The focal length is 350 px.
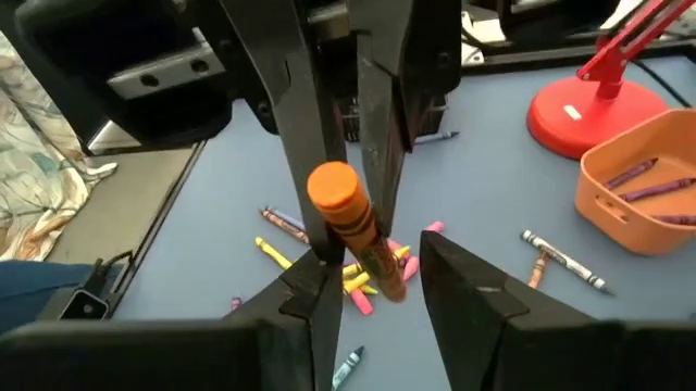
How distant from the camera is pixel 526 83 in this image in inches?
20.79

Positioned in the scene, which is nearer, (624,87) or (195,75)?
(195,75)

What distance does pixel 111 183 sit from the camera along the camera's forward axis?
191.2cm

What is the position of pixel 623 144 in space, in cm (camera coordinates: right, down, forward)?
(28.2, -5.0, 35.6)

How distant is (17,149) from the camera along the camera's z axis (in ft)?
5.150

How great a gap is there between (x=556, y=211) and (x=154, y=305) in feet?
1.449

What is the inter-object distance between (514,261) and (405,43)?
1.028ft

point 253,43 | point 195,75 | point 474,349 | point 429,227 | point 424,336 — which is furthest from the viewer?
point 429,227

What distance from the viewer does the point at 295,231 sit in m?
0.407

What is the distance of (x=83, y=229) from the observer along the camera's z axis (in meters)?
1.691

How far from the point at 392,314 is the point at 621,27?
398 mm

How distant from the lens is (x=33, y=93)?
175.4 centimetres

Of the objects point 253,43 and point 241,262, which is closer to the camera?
point 253,43

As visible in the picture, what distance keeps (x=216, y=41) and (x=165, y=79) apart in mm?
35

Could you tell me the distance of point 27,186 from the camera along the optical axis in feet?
5.372

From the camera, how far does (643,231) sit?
0.982ft

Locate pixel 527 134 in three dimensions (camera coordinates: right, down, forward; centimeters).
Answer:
(23.5, -7.8, 45.6)

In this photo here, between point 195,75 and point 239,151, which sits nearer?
point 195,75

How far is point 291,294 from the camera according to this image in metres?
0.068

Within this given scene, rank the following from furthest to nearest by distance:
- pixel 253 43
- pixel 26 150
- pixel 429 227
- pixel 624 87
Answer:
pixel 26 150, pixel 624 87, pixel 429 227, pixel 253 43

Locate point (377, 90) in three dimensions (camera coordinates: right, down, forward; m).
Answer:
(0.008, -0.026, 0.087)

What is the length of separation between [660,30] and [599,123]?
4.06 inches

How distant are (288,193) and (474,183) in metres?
0.230
